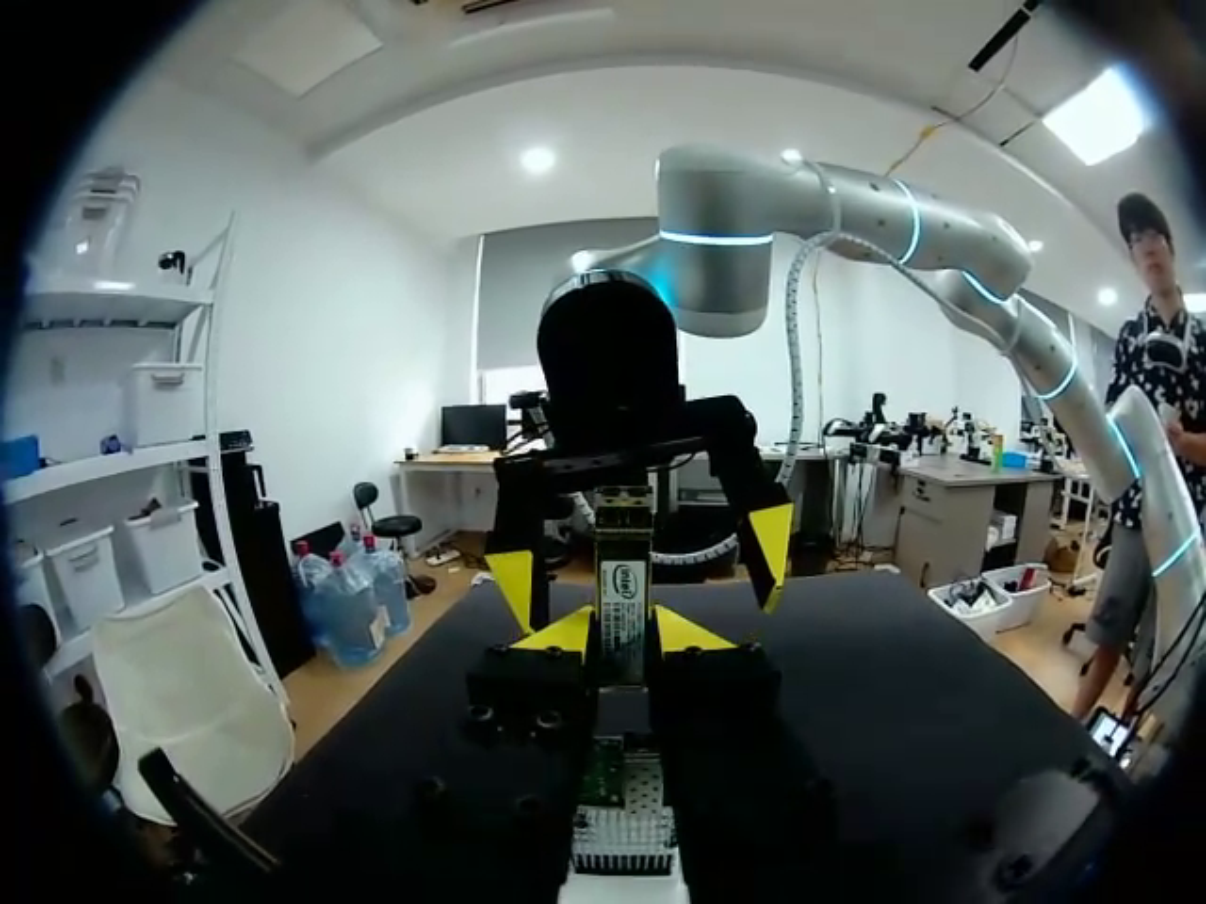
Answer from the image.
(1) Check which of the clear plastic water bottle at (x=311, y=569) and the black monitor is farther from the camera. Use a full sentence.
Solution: For the clear plastic water bottle at (x=311, y=569) versus the black monitor, the deeper object is the black monitor.
